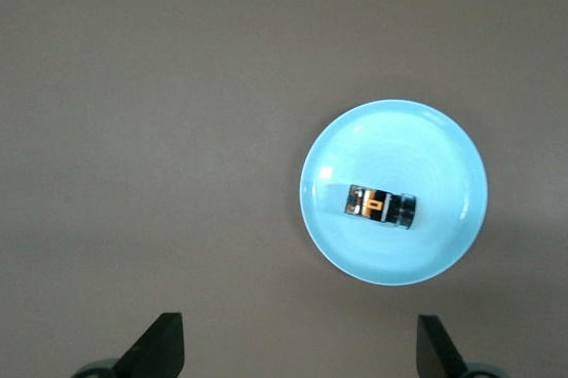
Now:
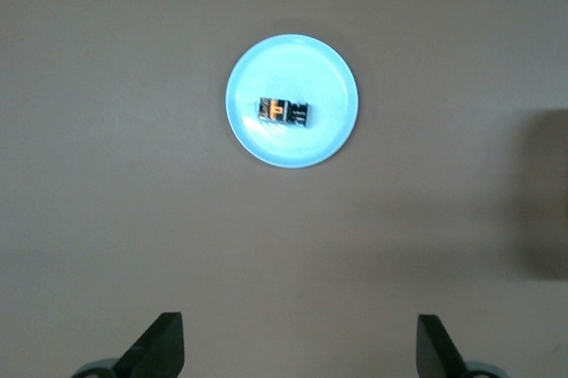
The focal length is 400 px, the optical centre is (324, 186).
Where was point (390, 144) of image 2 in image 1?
[521, 265]
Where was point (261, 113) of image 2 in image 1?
[349, 206]
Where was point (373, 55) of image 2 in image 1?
[510, 140]
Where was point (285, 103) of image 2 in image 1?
[386, 196]
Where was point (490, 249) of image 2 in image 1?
out of view
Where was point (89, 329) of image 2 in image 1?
out of view
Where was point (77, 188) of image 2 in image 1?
[82, 269]
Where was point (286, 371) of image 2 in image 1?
out of view
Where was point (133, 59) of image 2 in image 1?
[182, 106]
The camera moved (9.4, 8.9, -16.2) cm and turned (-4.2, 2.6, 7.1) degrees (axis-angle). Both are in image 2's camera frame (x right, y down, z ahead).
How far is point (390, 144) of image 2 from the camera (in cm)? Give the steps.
Match in image 1: (521, 265)
Lens distortion: small
Corrected for the turn = (521, 265) rotated by (4.2, -2.6, -7.1) degrees = (503, 211)
Disparity in x = 503 - 390 = 113 px
Pixels from centre = 503 - 324 = 179 px
Depth = (focal length × move right - pixels from centre × move ahead) / disparity = (400 × 9.4 - 179 × (-16.2)) / 113 = (3760 - (-2899.8)) / 113 = 6659.8 / 113 = 58.9 cm
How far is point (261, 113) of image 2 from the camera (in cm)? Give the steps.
Match in image 1: (349, 206)
Lens distortion: small
Corrected for the turn = (349, 206) rotated by (4.2, -2.6, -7.1) degrees = (331, 175)
Disparity in x = 331 - 261 = 70 px
Pixels from centre = 331 - 324 = 7 px
Depth = (focal length × move right - pixels from centre × move ahead) / disparity = (400 × 9.4 - 7 × (-16.2)) / 70 = (3760 - (-113.4)) / 70 = 3873.4 / 70 = 55.3 cm
